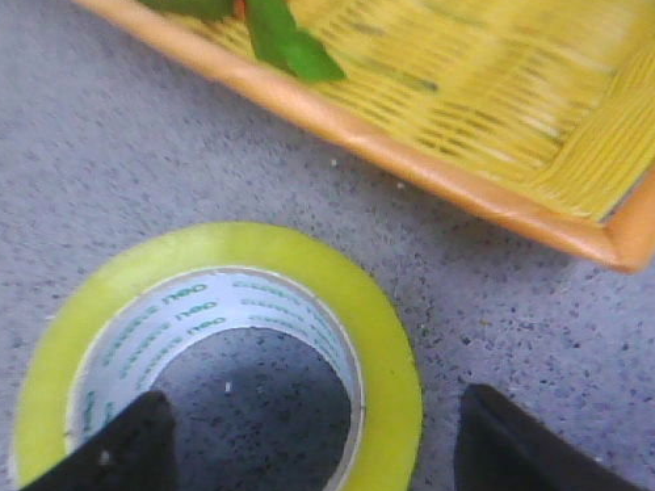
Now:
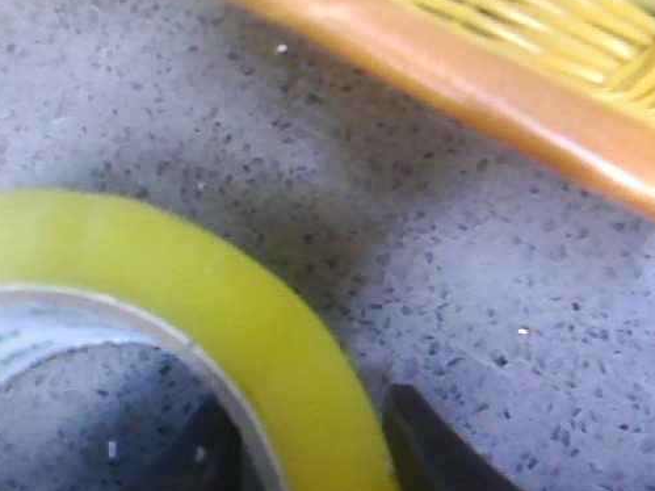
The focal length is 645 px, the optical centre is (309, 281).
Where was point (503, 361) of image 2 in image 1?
[467, 341]
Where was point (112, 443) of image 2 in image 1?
[228, 383]
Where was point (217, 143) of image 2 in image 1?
[295, 214]
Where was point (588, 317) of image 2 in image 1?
[521, 316]
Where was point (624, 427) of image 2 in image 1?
[543, 381]
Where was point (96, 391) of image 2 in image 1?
[220, 354]
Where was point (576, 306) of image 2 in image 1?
[513, 309]
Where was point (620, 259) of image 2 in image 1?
[541, 283]
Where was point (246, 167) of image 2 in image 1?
[312, 227]
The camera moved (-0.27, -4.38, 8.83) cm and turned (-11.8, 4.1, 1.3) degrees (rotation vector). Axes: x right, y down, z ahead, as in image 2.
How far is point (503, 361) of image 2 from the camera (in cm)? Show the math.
Same point in image 1: (467, 341)
Lens distortion: small
Corrected for the turn = (467, 341) rotated by (11.8, -4.1, -1.3) degrees = (419, 205)
Parallax in y = 205 - 361 = -156 px
Pixels from centre = 205 - 281 = -76 px
Depth = (focal length × move down - pixels from centre × move ahead) / parallax = (645 × (-4.38) - (-76) × 8.83) / (-156) = (-2825.1 - (-671.08)) / (-156) = -2154.02 / (-156) = 13.8 cm
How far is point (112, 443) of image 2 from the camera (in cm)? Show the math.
Same point in image 1: (228, 383)
Lens distortion: small
Corrected for the turn = (228, 383) rotated by (11.8, -4.1, -1.3) degrees = (183, 252)
Parallax in y = 252 - 443 = -191 px
Pixels from centre = 252 - 281 = -29 px
Depth = (focal length × move down - pixels from centre × move ahead) / parallax = (645 × (-4.38) - (-29) × 8.83) / (-191) = (-2825.1 - (-256.07)) / (-191) = -2569.03 / (-191) = 13.5 cm
